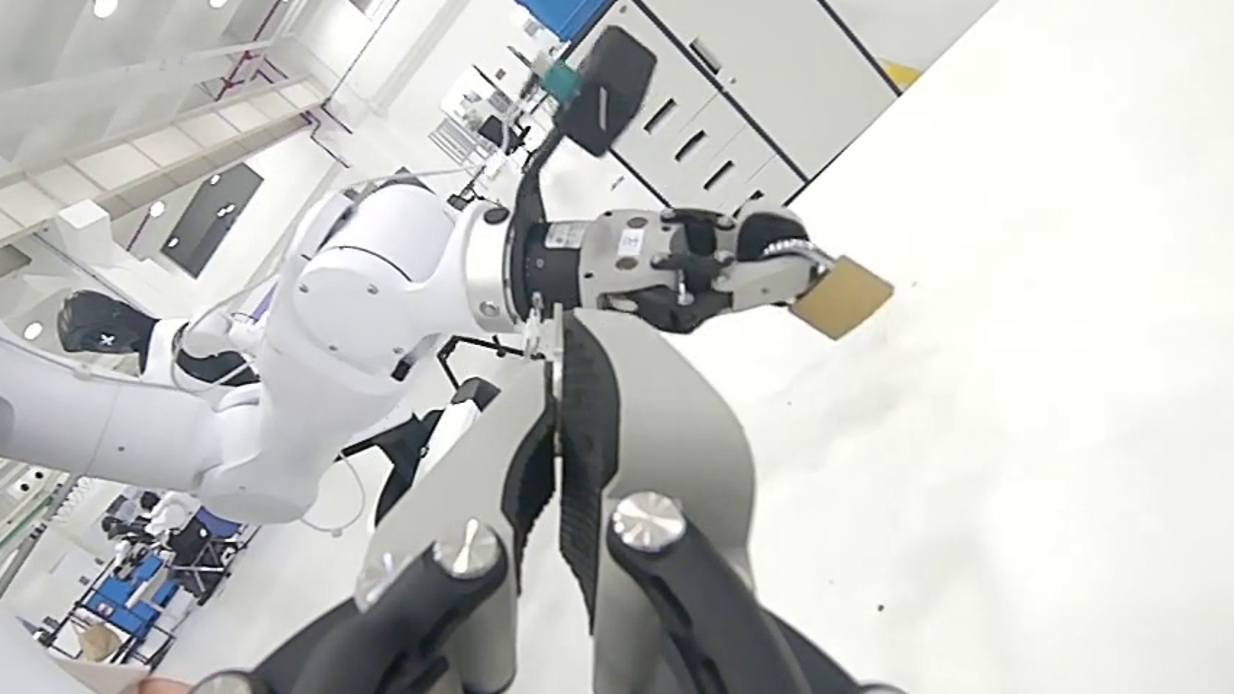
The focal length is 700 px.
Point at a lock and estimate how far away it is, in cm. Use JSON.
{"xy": [847, 290], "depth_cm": 35.5}
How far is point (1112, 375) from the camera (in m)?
0.262
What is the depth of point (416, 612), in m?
0.081
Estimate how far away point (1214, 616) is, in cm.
18.7
